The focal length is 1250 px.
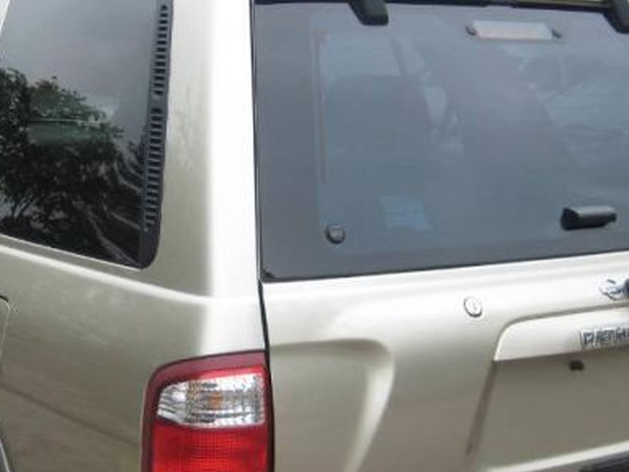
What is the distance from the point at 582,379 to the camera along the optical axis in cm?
260

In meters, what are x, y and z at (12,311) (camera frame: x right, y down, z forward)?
(-0.63, 0.16, 2.58)

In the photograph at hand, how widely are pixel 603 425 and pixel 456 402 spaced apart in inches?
16.7

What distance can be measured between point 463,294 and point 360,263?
0.22m

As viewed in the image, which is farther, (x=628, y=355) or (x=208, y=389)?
(x=628, y=355)

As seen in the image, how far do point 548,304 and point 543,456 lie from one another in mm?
311

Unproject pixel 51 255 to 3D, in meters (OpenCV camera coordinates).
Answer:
(-0.54, 0.04, 2.56)

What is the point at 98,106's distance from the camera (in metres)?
2.60

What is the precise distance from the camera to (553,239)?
2.68 m

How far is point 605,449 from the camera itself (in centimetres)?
267

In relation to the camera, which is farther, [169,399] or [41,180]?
[41,180]

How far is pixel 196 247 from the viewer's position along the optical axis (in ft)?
7.40

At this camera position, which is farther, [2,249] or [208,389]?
[2,249]

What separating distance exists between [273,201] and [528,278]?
22.4 inches

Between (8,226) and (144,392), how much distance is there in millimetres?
687

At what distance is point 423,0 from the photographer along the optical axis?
2.72 meters

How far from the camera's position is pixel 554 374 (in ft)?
8.37

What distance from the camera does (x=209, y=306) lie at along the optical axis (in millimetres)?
2202

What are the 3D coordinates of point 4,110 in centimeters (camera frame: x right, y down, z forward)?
(-72, -29, 287)

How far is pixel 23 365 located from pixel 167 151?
550mm

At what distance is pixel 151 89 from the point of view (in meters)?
2.47
